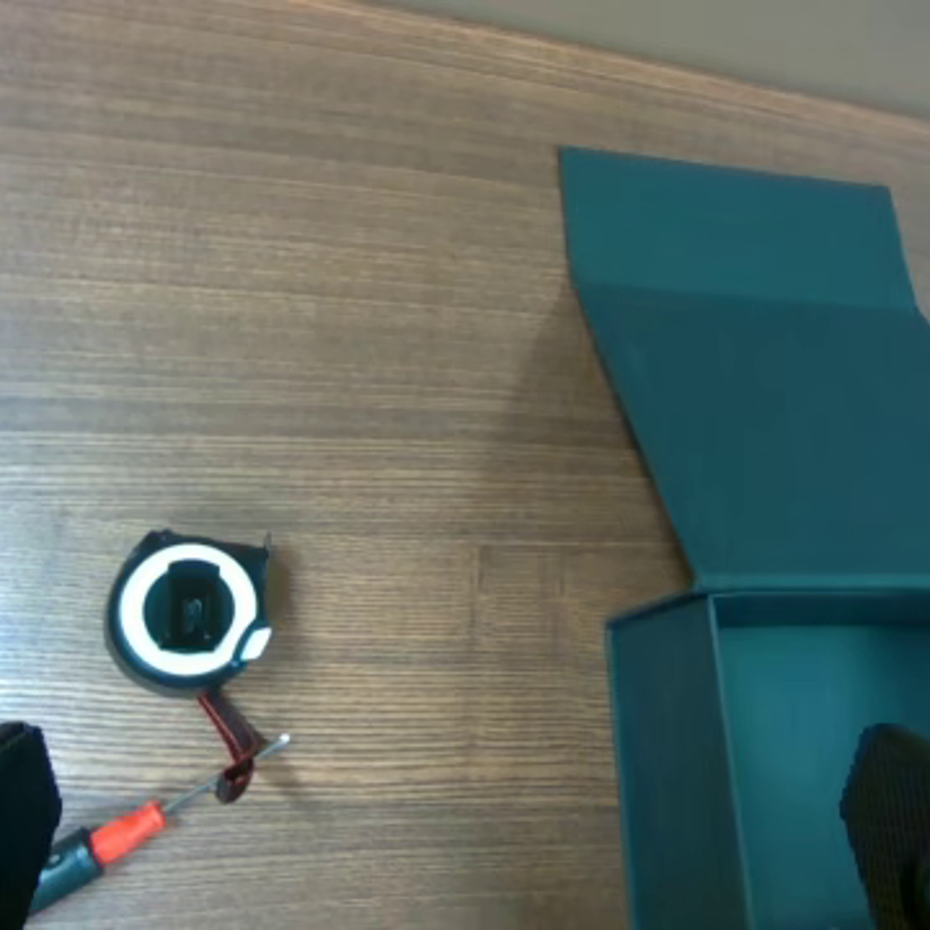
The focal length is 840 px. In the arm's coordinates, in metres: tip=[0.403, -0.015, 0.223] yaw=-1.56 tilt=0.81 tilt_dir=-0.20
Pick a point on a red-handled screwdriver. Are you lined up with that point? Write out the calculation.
Red-handled screwdriver: at (78, 856)
Spot straight below the gripper: (315, 756)
Gap right in the picture ≈ -0.076 m
Gap up in the picture ≈ -0.032 m
Picture right, in the arm's axes = (cos(yaw), sin(yaw)) = (cos(-1.56), sin(-1.56)) = (0.011, -1.000)
Picture up, in the arm's axes = (-sin(yaw), cos(yaw)) = (1.000, 0.011)
Move = gap right × picture right + gap up × picture up = -0.076 × (0.011, -1.000) + (-0.032) × (1.000, 0.011) = (-0.033, 0.076) m
Target = tip + move = (0.403, -0.015) + (-0.033, 0.076) = (0.370, 0.061) m
Length of the move = √((-0.033)² + 0.076²) = 0.083 m
Lined up (within 0.02 m)? 0.083 ≥ 0.02, so no
